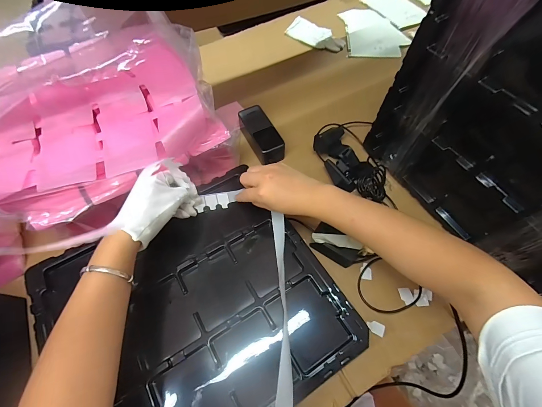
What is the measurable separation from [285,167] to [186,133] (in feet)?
0.52

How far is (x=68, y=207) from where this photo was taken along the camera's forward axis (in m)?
0.38

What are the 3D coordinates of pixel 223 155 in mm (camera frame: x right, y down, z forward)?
(-91, -92, 507)

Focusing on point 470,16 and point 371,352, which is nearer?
point 470,16

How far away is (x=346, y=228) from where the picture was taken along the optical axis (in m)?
0.36

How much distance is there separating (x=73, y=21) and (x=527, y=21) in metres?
0.92

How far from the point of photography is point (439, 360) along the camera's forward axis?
30.00 inches

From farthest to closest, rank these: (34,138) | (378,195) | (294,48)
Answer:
(294,48)
(378,195)
(34,138)

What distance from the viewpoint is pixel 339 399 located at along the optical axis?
1.202ft

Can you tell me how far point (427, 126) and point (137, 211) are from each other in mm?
438

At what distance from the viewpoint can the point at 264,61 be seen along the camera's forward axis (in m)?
0.75

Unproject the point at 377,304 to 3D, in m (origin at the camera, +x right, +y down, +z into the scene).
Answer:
(0.176, 0.168, 0.436)

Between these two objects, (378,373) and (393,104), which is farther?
(393,104)

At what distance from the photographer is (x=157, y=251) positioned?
1.371 ft

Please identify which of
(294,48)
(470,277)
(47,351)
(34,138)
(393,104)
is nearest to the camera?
(47,351)

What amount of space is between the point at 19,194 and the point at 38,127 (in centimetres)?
11.8

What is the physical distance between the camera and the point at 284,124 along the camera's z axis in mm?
618

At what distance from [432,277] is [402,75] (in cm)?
30.3

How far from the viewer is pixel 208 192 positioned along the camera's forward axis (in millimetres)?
453

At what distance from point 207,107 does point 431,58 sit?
327mm

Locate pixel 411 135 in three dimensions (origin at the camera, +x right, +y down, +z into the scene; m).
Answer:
(0.239, -0.115, 0.453)

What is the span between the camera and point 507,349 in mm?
237
